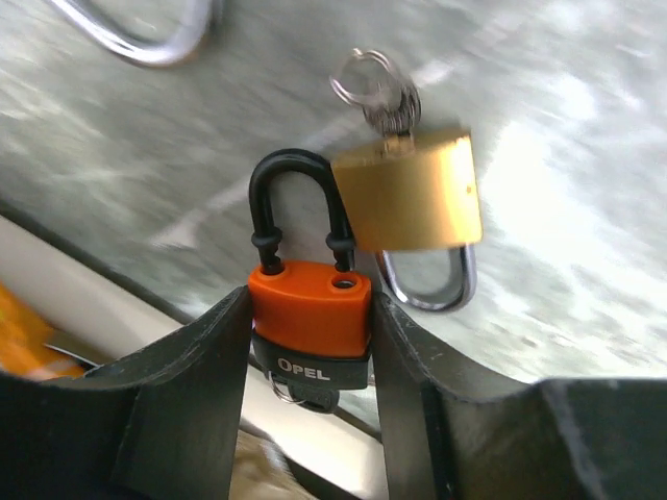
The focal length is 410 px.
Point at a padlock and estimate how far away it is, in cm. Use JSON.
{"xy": [311, 306], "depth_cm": 12.8}
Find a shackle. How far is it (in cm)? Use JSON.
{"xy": [304, 161], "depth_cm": 11.8}
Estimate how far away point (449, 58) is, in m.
0.097
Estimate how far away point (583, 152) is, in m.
0.103
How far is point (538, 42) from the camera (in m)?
0.091
